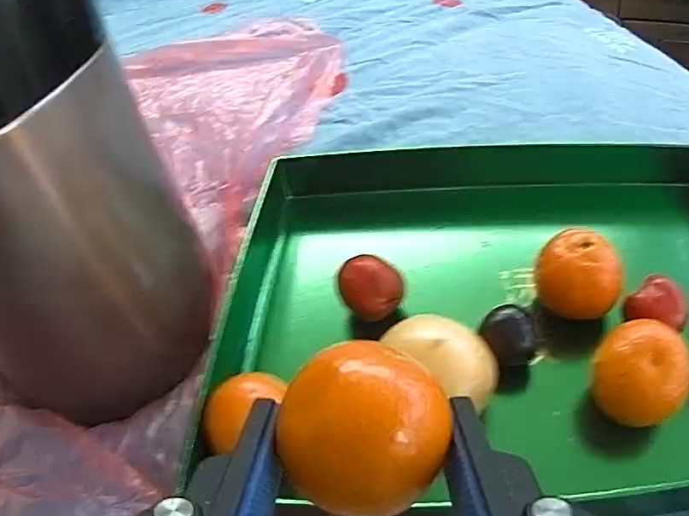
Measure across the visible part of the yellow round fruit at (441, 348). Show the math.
Real span ≈ 4.6 cm
Endpoints: (407, 319), (493, 392)
Apparent span = √((493 − 407)² + (392 − 319)²) = 113 px
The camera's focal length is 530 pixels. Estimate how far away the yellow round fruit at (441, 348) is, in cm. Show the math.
Depth = focal length × real span / apparent span = 530 × 4.6 / 113 = 21.6 cm
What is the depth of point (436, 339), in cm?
20.1
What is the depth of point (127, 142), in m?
0.20
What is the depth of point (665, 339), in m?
0.19
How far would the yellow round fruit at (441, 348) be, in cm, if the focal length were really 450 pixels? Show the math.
Depth = focal length × real span / apparent span = 450 × 4.6 / 113 = 18.3 cm
